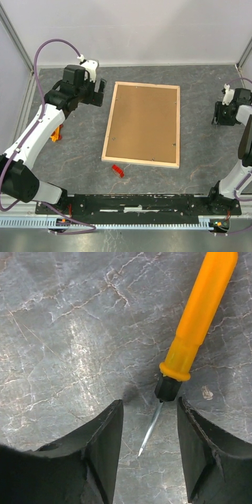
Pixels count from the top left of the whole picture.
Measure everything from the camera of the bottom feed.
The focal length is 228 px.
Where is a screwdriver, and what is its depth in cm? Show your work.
Pixel: (198, 315)
Endpoints: (170, 347), (194, 357)
Size in the image = √((194 - 170)² + (357 - 347)²) = 26 px
Real size ≈ 1.5 cm
Depth = focal length × real size / size in the image = 228 × 1.5 / 26 = 13.2 cm
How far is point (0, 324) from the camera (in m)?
0.148
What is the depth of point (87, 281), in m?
0.133
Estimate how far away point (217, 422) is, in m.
0.155
